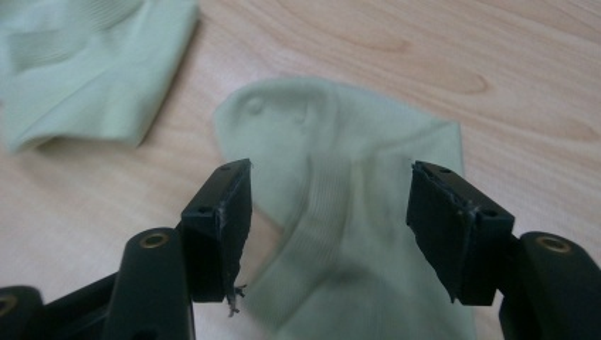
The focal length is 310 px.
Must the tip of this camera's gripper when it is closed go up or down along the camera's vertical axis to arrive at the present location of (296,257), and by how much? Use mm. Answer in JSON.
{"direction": "down", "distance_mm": 27}

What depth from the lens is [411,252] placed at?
0.323ft

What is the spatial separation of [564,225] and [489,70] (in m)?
0.077

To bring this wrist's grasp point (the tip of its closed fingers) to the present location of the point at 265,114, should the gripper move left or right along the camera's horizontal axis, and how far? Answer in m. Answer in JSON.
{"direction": "left", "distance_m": 0.024}

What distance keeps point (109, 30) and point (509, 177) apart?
7.45 inches

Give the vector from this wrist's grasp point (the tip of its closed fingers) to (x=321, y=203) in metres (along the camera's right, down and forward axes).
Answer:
(-0.001, 0.006, 0.005)

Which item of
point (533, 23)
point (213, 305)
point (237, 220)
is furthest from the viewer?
point (533, 23)

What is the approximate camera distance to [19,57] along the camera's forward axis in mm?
138

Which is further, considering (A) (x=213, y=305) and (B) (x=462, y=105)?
(B) (x=462, y=105)

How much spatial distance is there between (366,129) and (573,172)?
0.308ft

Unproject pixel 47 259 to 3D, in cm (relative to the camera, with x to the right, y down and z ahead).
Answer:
(-9.9, 3.5, 11.9)

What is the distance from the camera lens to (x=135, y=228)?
0.123 meters

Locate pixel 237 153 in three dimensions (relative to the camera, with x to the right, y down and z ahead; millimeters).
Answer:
(-27, -7, 133)

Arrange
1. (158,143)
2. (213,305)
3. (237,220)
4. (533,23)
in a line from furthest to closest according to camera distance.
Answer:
(533,23) > (158,143) > (213,305) > (237,220)

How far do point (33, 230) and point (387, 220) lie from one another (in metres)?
0.139

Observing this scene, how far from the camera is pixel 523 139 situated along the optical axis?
136 millimetres

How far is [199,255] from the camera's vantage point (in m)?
0.070

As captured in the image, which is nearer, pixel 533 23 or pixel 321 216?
pixel 321 216

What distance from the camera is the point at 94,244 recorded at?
12.1 cm

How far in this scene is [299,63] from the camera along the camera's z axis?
5.89 inches

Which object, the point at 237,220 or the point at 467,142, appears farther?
the point at 467,142

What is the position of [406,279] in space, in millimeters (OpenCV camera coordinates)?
(34, 35, 97)

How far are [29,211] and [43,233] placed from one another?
0.039 ft

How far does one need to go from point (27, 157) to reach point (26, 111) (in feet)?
0.070

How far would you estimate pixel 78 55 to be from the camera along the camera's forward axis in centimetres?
13.7

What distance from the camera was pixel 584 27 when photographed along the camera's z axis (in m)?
0.158

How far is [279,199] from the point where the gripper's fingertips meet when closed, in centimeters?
2.2
